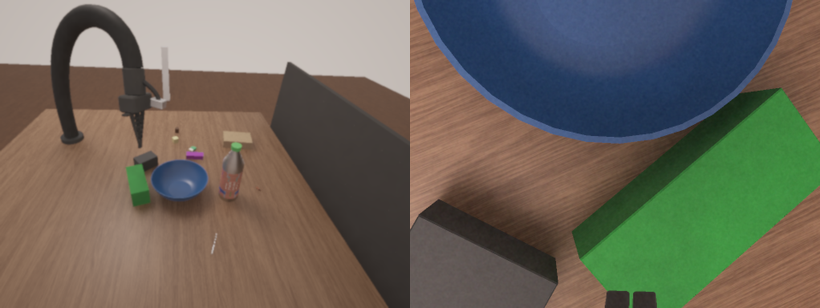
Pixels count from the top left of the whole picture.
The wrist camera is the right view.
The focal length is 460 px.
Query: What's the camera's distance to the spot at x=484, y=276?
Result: 23.1 centimeters
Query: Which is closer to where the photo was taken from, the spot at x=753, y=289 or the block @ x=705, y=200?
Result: The block @ x=705, y=200
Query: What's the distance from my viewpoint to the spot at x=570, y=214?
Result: 28.2 centimeters
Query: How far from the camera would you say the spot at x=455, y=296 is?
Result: 22.9 centimeters
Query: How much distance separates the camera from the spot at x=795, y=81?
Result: 30.0 centimeters
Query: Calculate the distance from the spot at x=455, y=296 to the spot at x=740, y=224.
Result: 14.9 centimeters
